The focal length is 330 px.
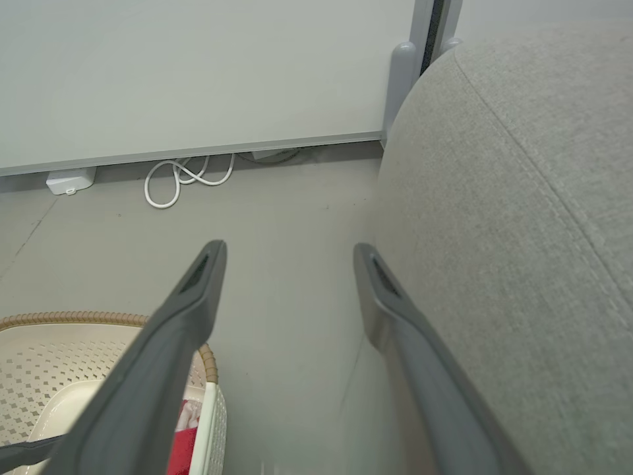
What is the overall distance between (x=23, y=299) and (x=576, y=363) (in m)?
0.717

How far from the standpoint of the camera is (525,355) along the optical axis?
14.2 centimetres

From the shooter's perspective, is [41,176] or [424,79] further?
[41,176]

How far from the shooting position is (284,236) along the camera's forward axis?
590mm

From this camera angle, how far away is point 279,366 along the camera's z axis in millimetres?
439

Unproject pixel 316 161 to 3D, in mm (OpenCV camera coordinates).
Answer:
(-2, -171, 729)

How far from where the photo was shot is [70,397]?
1.298ft

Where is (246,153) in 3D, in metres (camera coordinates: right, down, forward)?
(-0.167, -0.201, 0.757)

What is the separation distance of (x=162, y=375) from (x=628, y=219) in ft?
0.576

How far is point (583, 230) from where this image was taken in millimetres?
141

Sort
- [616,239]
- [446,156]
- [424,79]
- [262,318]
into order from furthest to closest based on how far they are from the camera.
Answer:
1. [262,318]
2. [424,79]
3. [446,156]
4. [616,239]

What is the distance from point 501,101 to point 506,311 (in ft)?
0.446

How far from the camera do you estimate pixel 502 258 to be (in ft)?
0.543

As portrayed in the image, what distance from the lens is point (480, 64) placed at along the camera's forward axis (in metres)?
0.247

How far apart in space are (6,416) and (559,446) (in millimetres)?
519

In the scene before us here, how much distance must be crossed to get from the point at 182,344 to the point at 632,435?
0.141 metres

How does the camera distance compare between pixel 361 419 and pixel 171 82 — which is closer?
pixel 361 419

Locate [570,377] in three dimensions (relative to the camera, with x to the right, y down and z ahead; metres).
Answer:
(0.095, 0.053, 0.124)

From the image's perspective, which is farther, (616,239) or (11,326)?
(11,326)

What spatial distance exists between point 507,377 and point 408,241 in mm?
141

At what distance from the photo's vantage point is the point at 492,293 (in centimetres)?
16.6

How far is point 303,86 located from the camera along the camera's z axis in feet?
1.871

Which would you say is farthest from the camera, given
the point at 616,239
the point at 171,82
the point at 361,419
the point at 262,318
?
the point at 171,82
